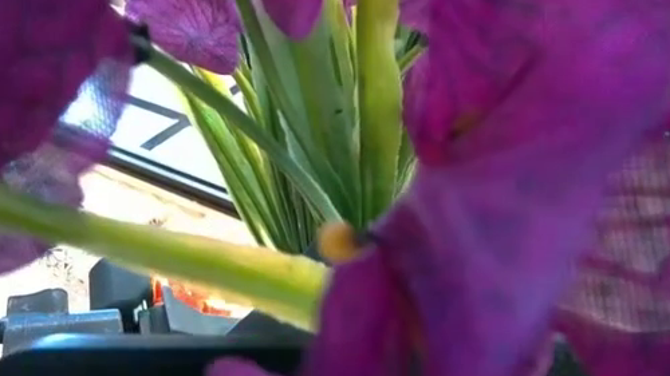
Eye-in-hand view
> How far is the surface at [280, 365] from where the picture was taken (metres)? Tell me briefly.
Maybe 0.034 metres.
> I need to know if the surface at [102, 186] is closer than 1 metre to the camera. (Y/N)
Y
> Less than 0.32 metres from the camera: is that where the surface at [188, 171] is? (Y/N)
N
